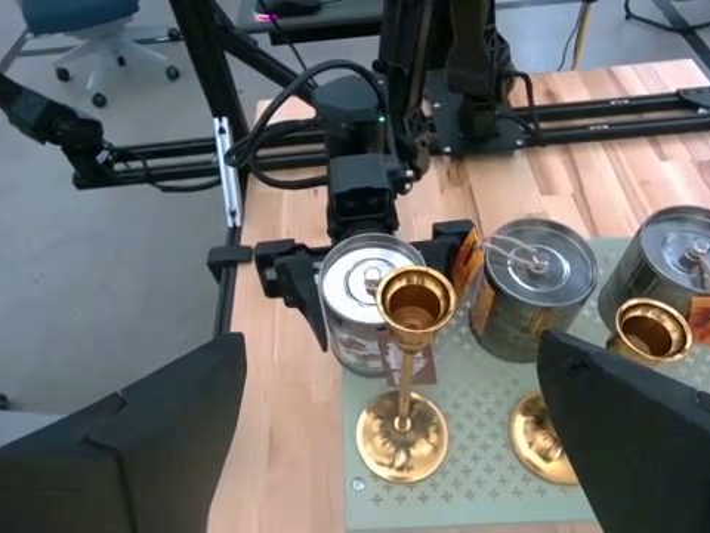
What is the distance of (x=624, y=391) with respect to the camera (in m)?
0.079

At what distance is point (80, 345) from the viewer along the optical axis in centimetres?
159.4

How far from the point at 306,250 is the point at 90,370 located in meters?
1.437

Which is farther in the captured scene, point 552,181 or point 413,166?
point 552,181

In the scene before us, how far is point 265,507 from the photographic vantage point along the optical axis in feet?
1.556

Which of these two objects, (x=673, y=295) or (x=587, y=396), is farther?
(x=673, y=295)

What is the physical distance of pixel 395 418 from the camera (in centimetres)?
35.0

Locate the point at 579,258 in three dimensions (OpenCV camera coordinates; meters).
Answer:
(0.152, -0.005, 0.326)

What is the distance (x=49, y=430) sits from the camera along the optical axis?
6.2 centimetres

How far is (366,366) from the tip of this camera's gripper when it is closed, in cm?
26.0

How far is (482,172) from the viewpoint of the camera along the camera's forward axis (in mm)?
715

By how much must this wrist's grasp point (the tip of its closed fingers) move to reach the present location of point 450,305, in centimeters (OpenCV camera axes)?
(2.9, -0.3, 8.5)

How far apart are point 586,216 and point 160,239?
1.602m

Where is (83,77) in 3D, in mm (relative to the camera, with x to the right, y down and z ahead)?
(-1397, -970, 2435)

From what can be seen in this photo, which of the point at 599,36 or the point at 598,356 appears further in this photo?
the point at 599,36

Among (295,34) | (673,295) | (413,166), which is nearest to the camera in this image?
(673,295)

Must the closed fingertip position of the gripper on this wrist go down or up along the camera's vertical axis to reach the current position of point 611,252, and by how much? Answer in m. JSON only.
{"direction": "up", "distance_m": 0.032}

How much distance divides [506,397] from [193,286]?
1500 millimetres

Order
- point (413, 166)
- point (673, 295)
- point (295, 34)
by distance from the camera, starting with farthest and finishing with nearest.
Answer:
point (295, 34), point (413, 166), point (673, 295)

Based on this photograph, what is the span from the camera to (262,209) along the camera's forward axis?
714 mm

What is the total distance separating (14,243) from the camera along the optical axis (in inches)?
74.71

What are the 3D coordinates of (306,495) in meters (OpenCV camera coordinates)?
(-0.049, 0.230, 0.478)

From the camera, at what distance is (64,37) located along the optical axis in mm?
2701

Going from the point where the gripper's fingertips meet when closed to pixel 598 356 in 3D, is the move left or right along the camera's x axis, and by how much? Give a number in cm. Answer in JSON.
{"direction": "right", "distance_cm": 3.7}

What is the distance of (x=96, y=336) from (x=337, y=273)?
155.9cm

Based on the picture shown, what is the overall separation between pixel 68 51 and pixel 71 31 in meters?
0.703

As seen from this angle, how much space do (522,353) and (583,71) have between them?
68.6 cm
